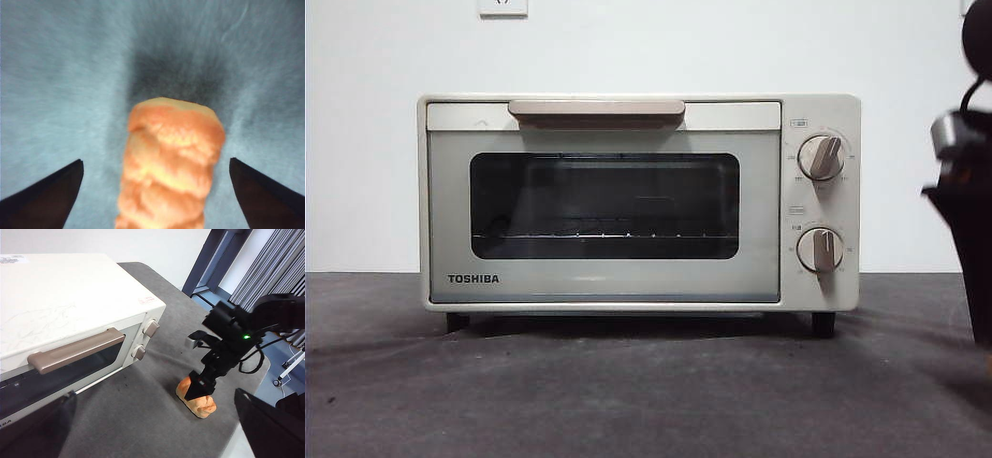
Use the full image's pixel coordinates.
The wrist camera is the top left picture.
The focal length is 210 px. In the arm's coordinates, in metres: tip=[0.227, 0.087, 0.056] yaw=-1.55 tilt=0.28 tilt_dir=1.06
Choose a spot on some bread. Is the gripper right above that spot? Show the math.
Bread: at (169, 162)
Going straight down, the gripper lands at: (158, 165)
Offset right in the picture ~ 0.009 m
Offset up in the picture ~ 0.010 m
Picture right, in the arm's axes = (cos(yaw), sin(yaw)) = (cos(-1.55), sin(-1.55)) = (0.021, -1.000)
Picture up, in the arm's axes = (-sin(yaw), cos(yaw)) = (1.000, 0.021)
Move = offset right * picture right + offset up * picture up = 0.009 * (0.021, -1.000) + 0.010 * (1.000, 0.021) = (0.010, -0.009) m
Target = tip + move = (0.227, 0.087) + (0.010, -0.009) = (0.237, 0.078) m
Distance to move = sqrt(0.010**2 + (-0.009)**2) = 0.013 m
Lined up (within 0.02 m)? 0.013 < 0.02, so yes
